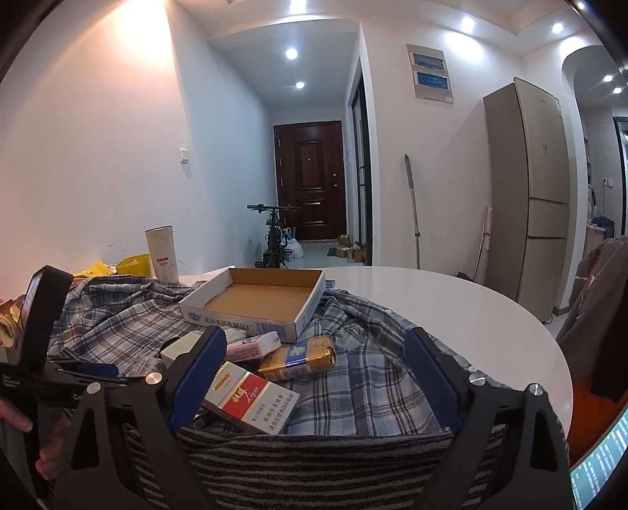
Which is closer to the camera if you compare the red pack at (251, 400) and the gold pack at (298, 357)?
red pack
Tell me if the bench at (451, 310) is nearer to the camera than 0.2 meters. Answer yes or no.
No.
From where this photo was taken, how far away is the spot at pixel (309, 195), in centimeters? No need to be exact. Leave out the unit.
418
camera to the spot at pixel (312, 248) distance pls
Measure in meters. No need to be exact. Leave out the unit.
3.97
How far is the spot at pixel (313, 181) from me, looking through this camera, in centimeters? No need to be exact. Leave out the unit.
410
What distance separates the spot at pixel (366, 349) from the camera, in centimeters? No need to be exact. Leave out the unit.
31
